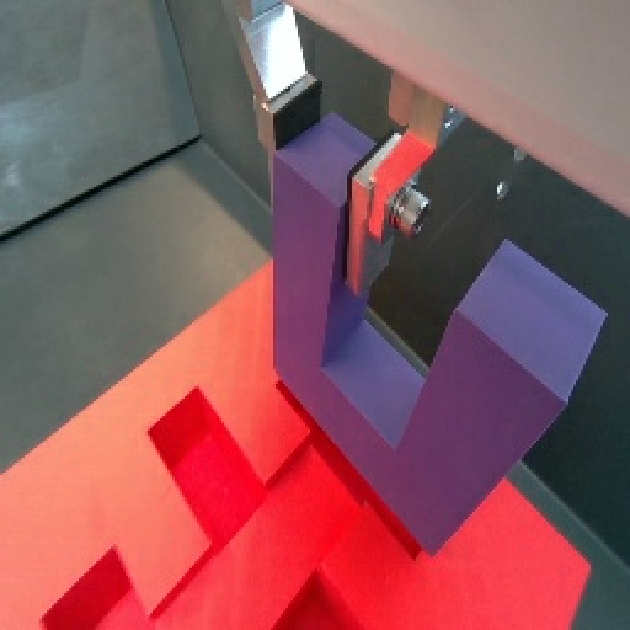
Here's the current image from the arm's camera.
(1) What is the depth value of the red board at (148, 530)? (in cm) Answer in JSON.
Solution: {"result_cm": 18.6}
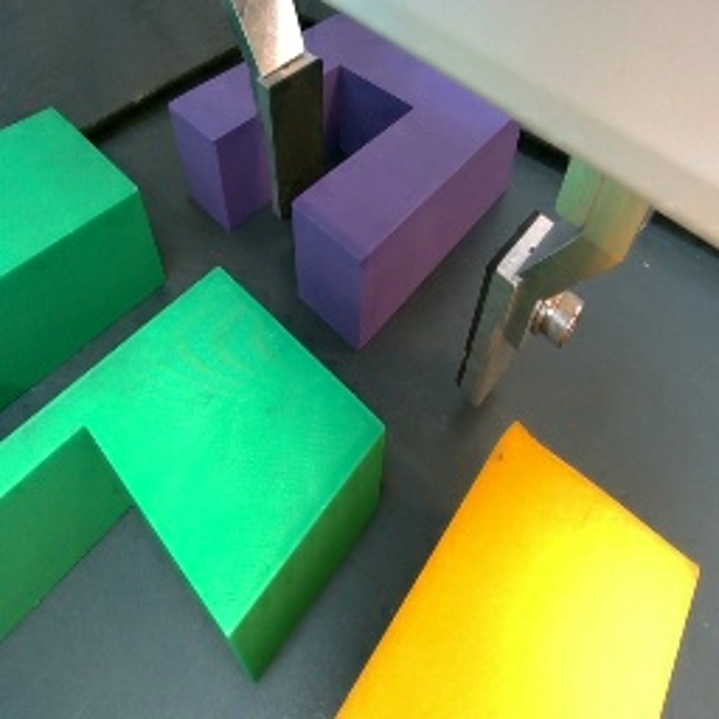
(2) What is the depth value of the yellow bar at (551, 596)? (in cm) Answer in JSON.
Solution: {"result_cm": 7.3}
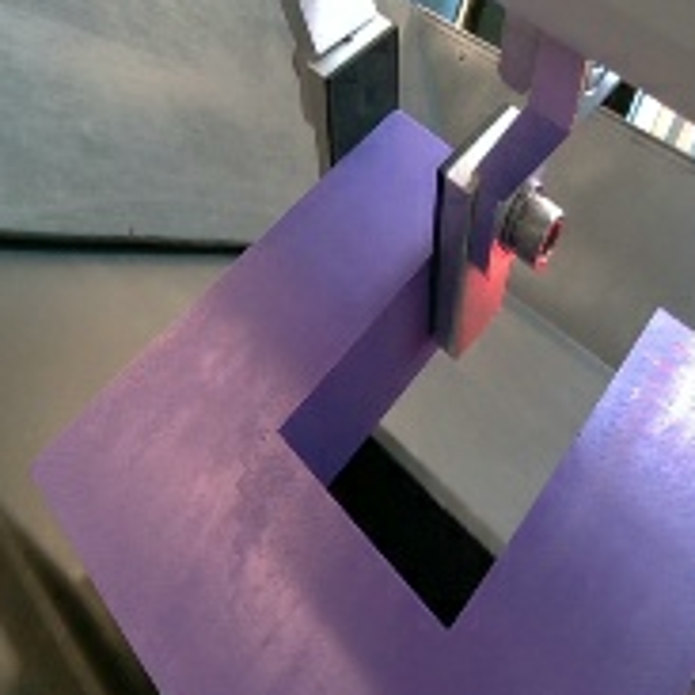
(3) What is the depth value of the dark fixture at (396, 541)? (in cm) Answer in JSON.
Solution: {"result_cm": 14.2}
